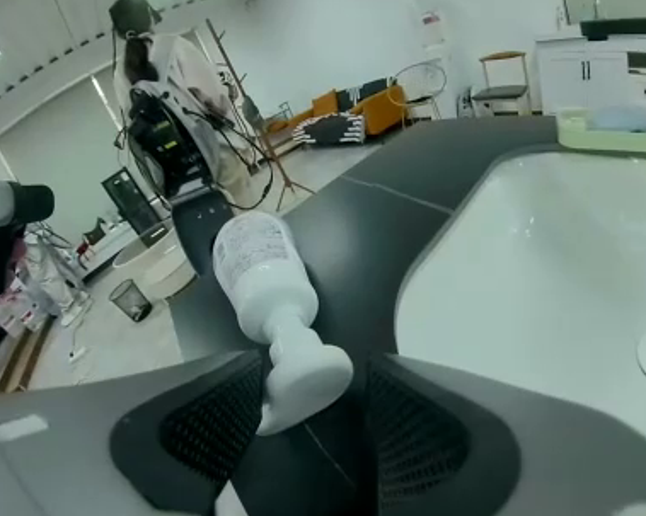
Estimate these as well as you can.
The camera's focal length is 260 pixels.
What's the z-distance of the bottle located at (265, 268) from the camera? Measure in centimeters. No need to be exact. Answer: ~15cm
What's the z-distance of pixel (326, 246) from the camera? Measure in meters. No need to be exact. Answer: ~0.23m
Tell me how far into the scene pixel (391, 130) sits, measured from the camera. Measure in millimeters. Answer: ~2778mm
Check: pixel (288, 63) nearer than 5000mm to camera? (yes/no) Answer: yes
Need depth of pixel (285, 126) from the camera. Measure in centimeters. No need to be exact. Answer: ~371cm
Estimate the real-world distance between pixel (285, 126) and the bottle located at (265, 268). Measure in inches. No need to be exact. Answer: ~164in
